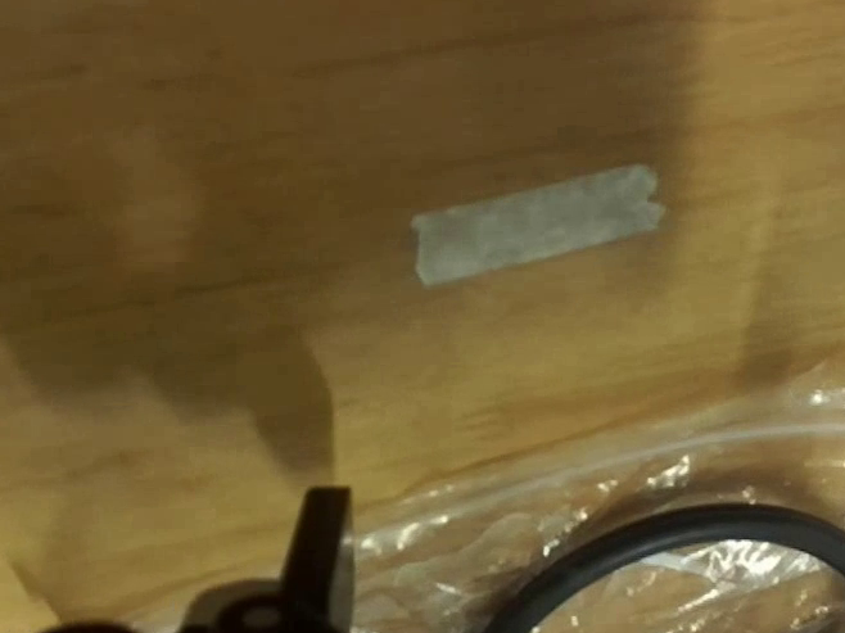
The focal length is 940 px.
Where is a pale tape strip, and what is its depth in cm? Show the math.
Pixel: (540, 224)
Edge pixels: (416, 253), (654, 197)
Span in the image = sqrt((654 - 416)^2 + (253 - 197)^2) = 244 px
Real span: about 3.9 cm
Distance = focal length * real span / span in the image = 940 * 3.9 / 244 = 15.0 cm
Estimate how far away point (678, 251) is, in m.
0.16
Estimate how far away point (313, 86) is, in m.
0.12
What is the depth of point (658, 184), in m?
0.15
